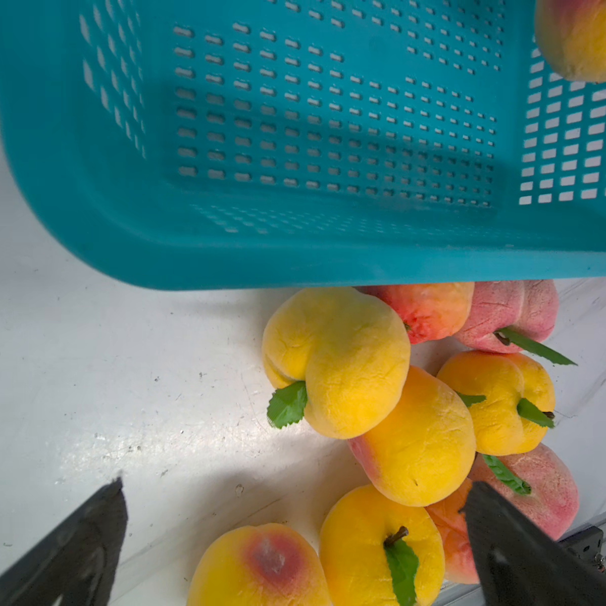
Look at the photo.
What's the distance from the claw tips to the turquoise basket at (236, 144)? About 6.5 inches
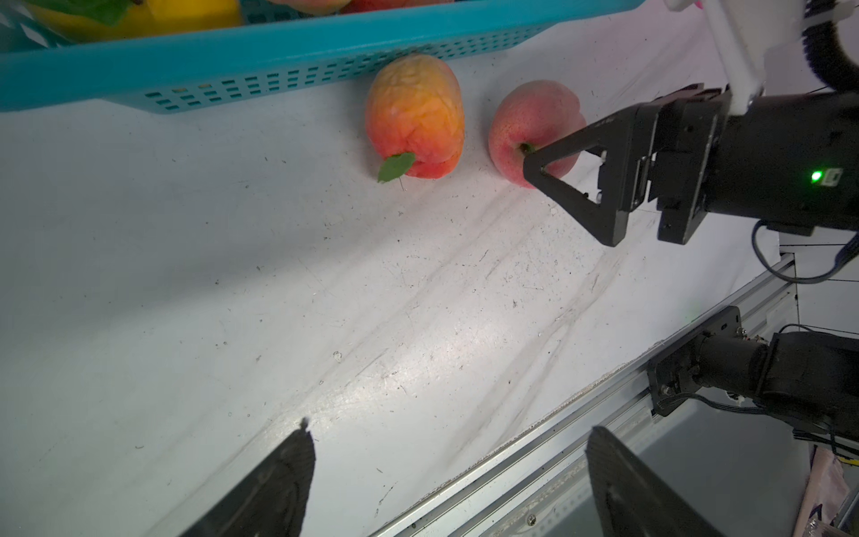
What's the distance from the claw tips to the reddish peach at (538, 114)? About 7.8 inches
